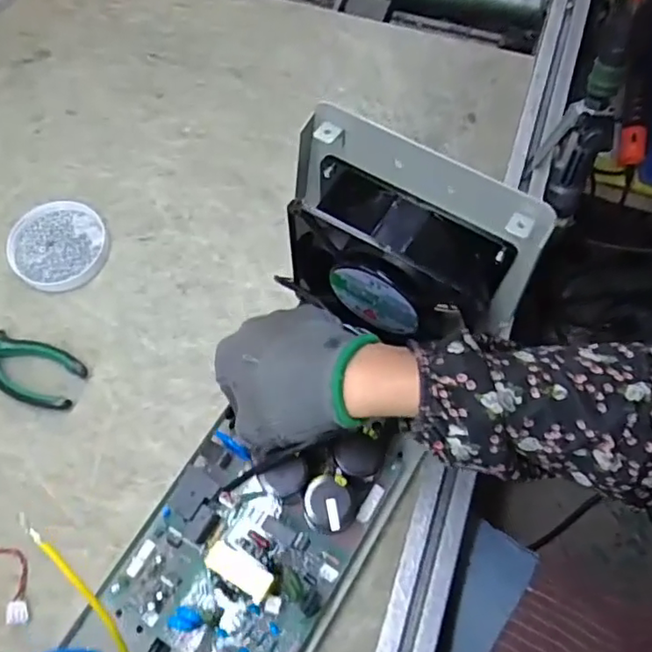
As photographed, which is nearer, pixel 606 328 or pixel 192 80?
pixel 192 80

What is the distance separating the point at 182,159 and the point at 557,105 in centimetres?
39.0

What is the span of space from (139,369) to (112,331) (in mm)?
45

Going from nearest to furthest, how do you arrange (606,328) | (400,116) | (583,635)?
(583,635) → (400,116) → (606,328)

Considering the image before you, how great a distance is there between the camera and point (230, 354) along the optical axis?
13.82 inches

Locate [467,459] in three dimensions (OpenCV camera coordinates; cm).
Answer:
(7.7, 7.3, 31.7)

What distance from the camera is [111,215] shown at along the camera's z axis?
21.58 inches

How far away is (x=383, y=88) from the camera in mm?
609

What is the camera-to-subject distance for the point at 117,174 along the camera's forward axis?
0.565 metres

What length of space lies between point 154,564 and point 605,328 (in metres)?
1.177

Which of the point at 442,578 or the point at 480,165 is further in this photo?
the point at 480,165

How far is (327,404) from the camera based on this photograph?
0.315 meters

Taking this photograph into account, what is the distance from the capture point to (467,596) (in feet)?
1.871

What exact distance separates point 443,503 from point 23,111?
0.559 m

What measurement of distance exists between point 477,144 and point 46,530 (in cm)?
52.1

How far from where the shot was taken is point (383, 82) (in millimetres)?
612

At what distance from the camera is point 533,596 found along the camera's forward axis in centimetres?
53.2

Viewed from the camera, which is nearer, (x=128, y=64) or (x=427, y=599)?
(x=427, y=599)

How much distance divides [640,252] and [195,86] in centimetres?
96.8

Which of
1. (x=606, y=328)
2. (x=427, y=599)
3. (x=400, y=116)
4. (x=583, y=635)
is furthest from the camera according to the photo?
(x=606, y=328)

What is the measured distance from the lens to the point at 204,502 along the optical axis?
400 millimetres

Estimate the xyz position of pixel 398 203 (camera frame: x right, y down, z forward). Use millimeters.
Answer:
(39, -66, 315)

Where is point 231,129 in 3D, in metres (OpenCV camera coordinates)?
(-0.097, -0.200, 0.588)
